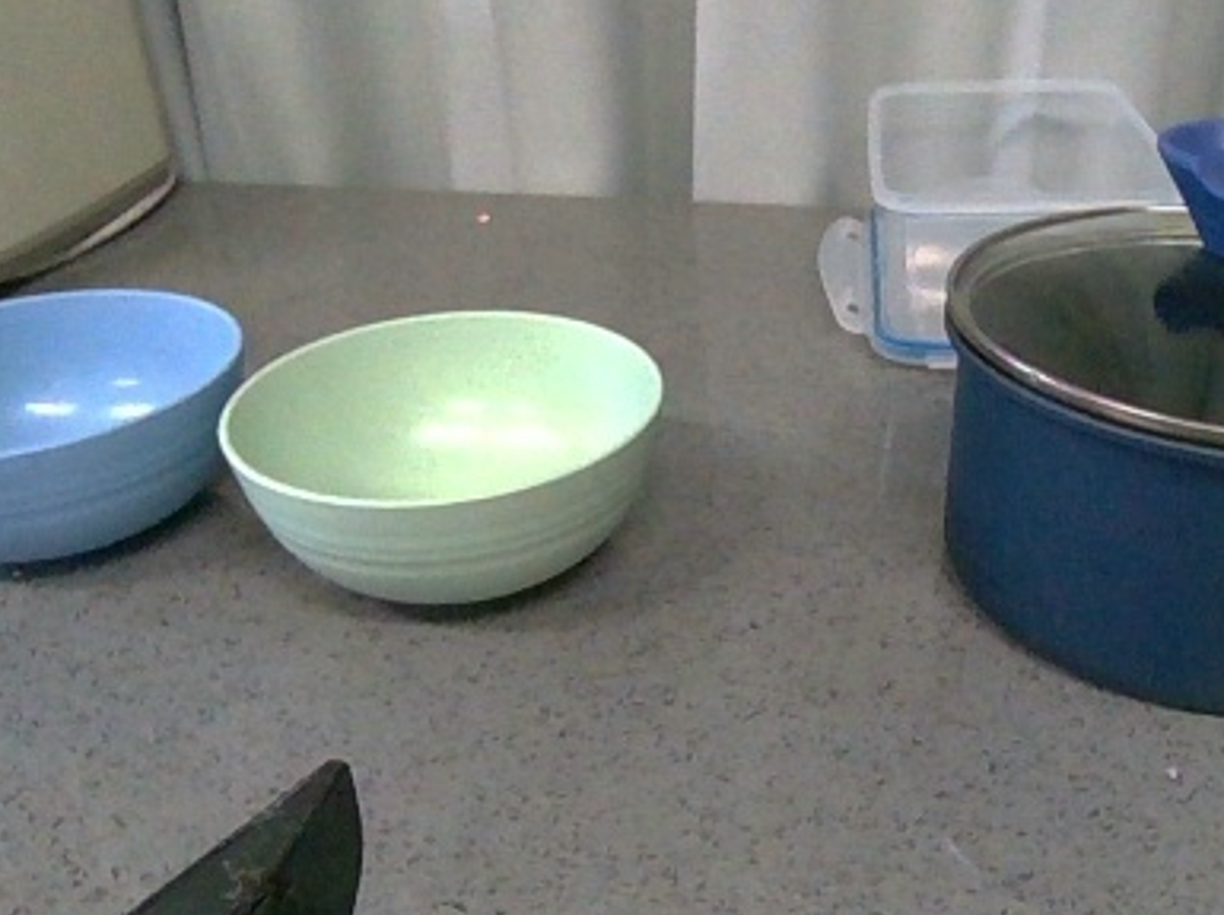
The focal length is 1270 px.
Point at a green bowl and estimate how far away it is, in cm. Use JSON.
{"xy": [437, 459], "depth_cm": 44.2}
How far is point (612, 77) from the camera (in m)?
0.73
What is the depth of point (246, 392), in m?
0.39
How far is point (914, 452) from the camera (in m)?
0.48
